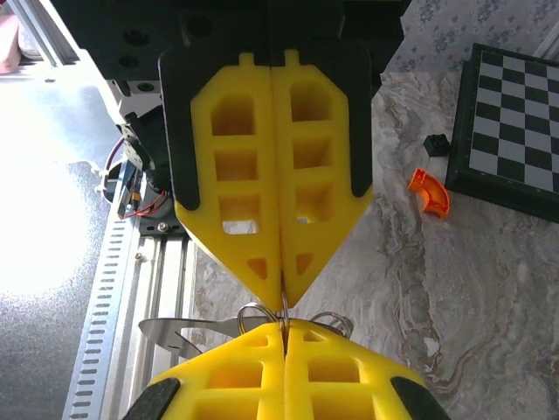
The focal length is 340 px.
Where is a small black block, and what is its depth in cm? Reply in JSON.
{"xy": [438, 146], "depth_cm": 56.6}
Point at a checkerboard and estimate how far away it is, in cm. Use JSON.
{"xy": [503, 162], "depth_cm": 51.8}
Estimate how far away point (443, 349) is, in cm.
41.0
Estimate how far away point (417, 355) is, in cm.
40.6
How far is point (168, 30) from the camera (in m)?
0.093
